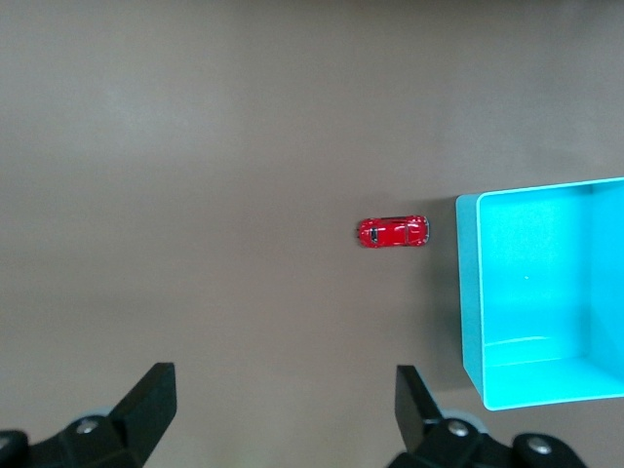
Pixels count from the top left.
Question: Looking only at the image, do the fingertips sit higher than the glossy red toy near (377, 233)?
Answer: No.

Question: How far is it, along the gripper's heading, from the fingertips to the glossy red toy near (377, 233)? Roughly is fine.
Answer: About 42 centimetres.

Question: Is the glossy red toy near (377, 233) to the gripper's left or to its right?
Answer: Right.

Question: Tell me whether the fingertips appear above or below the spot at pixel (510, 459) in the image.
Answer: Above.

